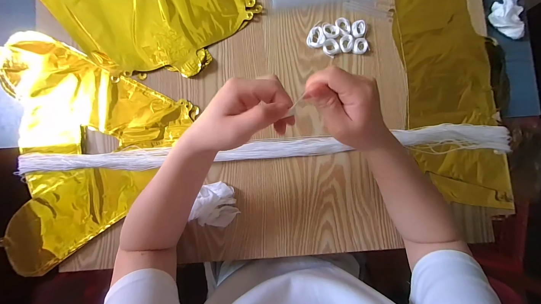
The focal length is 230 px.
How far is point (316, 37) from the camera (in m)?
0.397
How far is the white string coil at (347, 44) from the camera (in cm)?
39.7
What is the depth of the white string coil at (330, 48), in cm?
39.7
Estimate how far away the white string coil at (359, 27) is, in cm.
40.0
